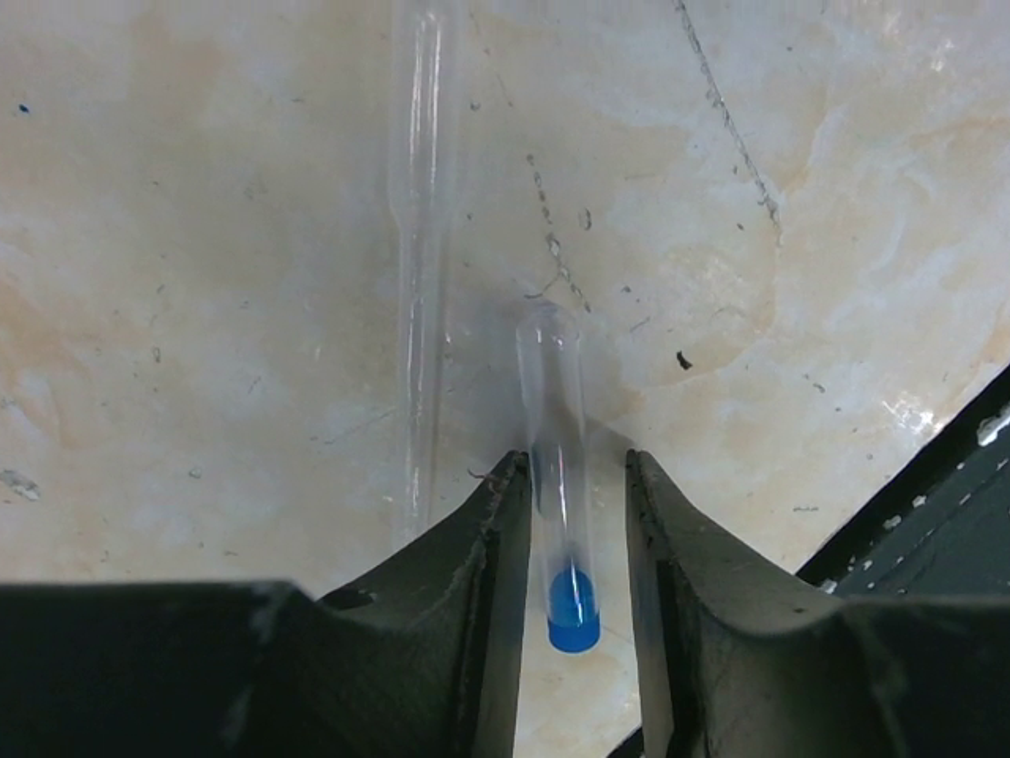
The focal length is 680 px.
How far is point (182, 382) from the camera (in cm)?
14.2
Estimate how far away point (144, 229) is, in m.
0.13
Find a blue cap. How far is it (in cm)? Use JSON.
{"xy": [573, 616], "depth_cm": 15.8}
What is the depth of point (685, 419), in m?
0.15
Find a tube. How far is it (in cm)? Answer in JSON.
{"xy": [545, 332], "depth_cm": 14.0}
